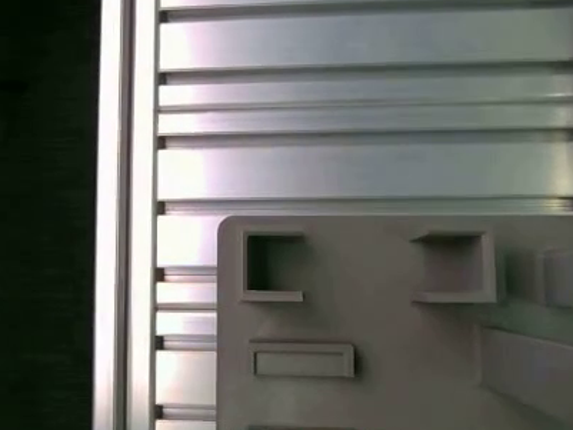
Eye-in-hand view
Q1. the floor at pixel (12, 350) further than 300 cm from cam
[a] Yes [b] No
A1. [b]

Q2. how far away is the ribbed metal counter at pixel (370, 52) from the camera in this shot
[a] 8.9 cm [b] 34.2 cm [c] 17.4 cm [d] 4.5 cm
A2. [b]

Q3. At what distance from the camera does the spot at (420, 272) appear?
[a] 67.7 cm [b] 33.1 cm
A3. [b]

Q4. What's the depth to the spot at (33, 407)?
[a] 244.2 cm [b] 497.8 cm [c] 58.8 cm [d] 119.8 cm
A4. [d]

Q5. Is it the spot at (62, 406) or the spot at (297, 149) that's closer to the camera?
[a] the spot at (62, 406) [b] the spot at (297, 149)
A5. [b]

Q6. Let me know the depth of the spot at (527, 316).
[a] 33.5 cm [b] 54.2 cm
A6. [a]

